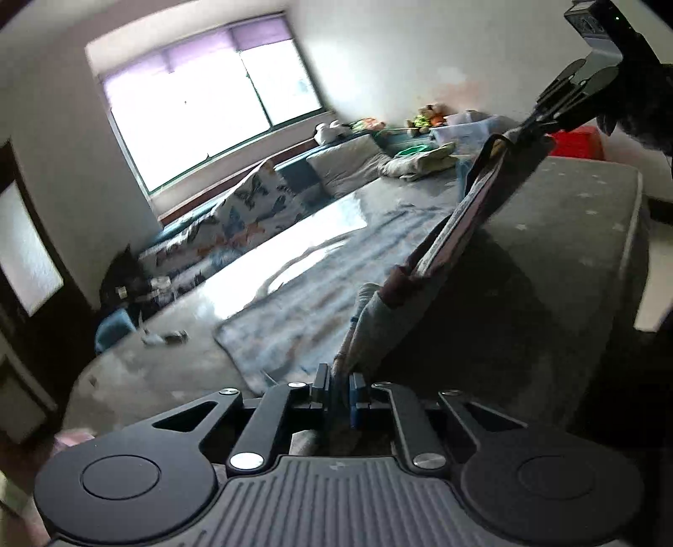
- Please tell me the depth of point 140,403 as seen from the camera.
- roughly 0.36 meters
- Please tell me the depth of point 507,120 as seen from the camera.
- roughly 1.59 meters
- Please tell me the depth of the mattress at 581,236 as seen from the camera.
- roughly 0.31 meters
- Please tell me the depth of point 567,147 as seen from the camera.
- roughly 1.12 meters
- Please tell me the depth of point 579,410 as seen from the camera.
- roughly 0.16 meters
- Please tell me the depth of point 283,77 as seen from the camera.
- roughly 2.63 meters
- Please tell me the depth of point 496,78 as seen from the camera.
- roughly 1.44 meters
- Could you estimate how far point 136,324 is from the camera?
- roughly 1.35 meters
